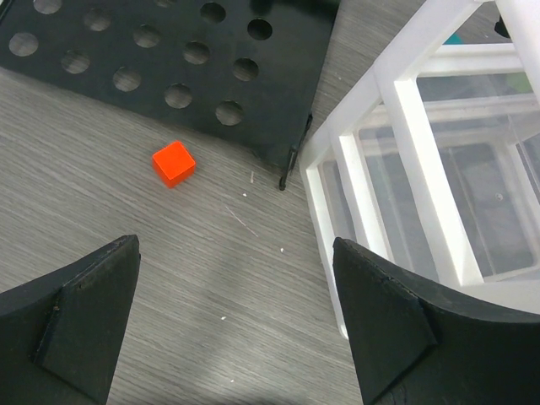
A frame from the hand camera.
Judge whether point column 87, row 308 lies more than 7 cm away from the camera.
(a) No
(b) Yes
(b) Yes
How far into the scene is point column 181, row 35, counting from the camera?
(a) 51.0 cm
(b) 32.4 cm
(b) 32.4 cm
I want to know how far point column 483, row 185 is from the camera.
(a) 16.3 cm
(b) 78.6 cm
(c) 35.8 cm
(c) 35.8 cm
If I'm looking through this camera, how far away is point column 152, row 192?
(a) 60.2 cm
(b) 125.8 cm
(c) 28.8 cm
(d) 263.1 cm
(c) 28.8 cm
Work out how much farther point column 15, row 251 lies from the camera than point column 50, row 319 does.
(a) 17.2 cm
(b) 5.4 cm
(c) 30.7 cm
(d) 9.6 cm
(a) 17.2 cm
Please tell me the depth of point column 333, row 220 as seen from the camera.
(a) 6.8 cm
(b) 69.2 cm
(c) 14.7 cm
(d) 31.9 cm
(d) 31.9 cm
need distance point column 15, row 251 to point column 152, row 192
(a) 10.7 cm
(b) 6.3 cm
(a) 10.7 cm
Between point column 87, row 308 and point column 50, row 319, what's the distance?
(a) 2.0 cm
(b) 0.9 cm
(a) 2.0 cm
